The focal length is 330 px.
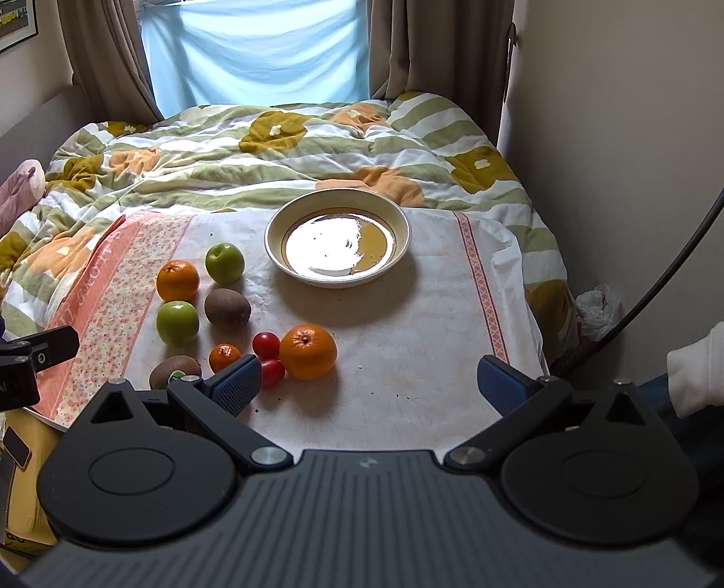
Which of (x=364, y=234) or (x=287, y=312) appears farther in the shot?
(x=364, y=234)

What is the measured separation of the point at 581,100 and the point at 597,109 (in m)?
0.086

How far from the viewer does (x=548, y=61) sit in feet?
2.881

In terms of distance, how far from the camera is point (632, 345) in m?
0.631

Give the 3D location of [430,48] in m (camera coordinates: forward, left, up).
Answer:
(1.076, -0.250, 0.895)

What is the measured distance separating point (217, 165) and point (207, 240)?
0.577 meters

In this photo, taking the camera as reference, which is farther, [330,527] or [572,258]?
[572,258]

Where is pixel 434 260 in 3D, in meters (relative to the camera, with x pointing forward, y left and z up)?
(0.461, -0.094, 0.025)

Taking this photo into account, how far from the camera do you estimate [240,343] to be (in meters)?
0.369

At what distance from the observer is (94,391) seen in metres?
0.305

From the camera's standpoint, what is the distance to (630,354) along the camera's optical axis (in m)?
0.636

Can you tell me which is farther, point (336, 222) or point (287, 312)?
point (336, 222)

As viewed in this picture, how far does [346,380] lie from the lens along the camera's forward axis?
342 mm

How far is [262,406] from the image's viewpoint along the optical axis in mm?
319

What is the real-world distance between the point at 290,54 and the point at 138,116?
84.5cm

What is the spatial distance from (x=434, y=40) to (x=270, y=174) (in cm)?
83.8

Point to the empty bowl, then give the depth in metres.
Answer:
[337, 238], 0.479 metres

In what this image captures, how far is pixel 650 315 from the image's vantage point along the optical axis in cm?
57.0

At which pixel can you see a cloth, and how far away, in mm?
(430, 326), 388 mm
